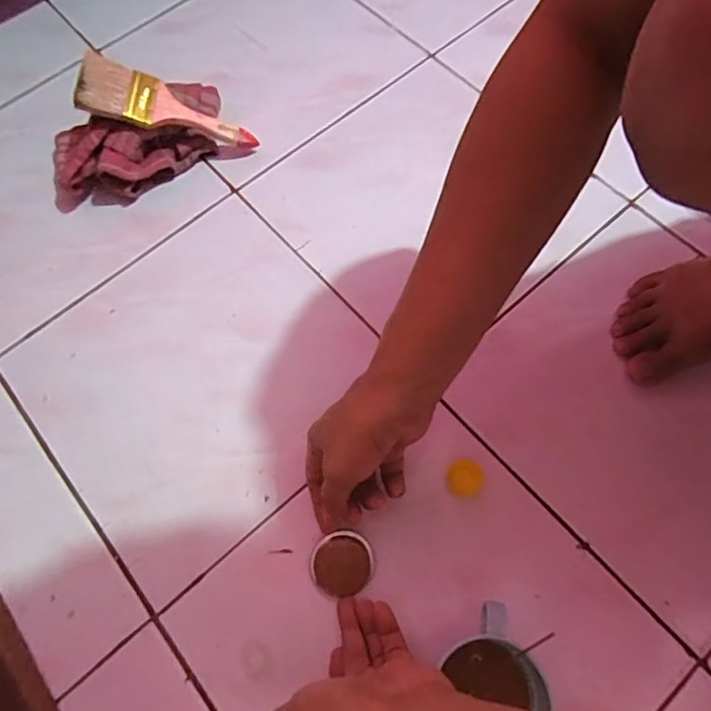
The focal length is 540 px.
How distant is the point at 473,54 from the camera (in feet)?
2.18

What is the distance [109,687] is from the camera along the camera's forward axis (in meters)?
0.41

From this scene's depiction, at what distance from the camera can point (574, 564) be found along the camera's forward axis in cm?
43.3

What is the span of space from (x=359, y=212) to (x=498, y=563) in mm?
369

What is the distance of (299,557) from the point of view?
1.455ft

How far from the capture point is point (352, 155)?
0.61 m

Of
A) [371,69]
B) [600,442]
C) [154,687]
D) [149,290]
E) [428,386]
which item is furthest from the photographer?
[371,69]

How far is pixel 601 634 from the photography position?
1.365 ft

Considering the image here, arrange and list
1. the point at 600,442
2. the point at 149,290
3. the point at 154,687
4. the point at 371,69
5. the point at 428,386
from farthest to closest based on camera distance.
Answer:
the point at 371,69 → the point at 149,290 → the point at 600,442 → the point at 154,687 → the point at 428,386

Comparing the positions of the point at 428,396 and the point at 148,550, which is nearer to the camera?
the point at 428,396

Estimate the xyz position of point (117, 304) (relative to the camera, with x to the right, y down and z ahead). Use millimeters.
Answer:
(-240, -51, 540)

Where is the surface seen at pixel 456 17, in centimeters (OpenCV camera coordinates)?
(12.9, -43.2, 68.6)

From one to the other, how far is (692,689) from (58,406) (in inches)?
22.69

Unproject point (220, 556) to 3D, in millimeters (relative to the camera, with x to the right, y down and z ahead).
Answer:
(-113, 168, 449)

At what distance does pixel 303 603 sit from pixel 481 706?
0.630ft

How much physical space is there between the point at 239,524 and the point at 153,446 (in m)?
0.11

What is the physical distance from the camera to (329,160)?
0.61m

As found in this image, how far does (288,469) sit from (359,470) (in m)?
0.11

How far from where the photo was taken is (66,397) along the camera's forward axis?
51.0cm

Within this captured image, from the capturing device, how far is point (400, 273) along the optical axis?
541mm

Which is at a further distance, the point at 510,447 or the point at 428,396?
the point at 510,447

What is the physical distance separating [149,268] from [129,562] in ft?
0.93

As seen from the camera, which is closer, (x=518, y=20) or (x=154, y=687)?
(x=154, y=687)
